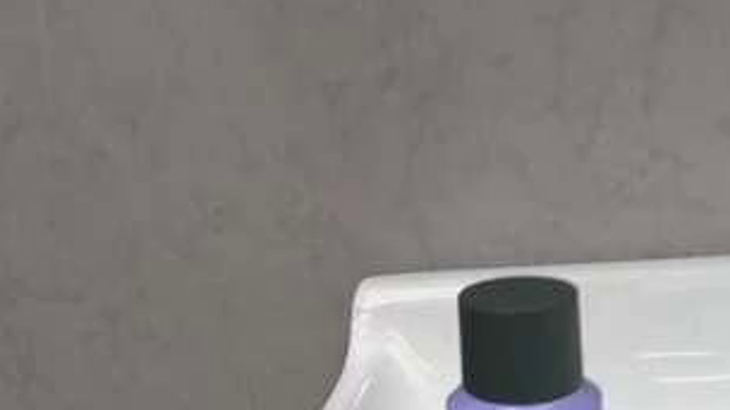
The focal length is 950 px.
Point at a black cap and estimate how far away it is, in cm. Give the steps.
Pixel: (520, 341)
Edge pixels: (516, 276), (524, 403)
Size in the image = √((524 - 516)² + (403 - 276)²) = 127 px
Real size ≈ 3.5 cm
Depth = focal length · real size / size in the image = 950 · 3.5 / 127 = 26.2 cm
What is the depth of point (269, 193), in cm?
47.3
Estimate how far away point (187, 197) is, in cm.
47.9
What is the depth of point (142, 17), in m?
0.458
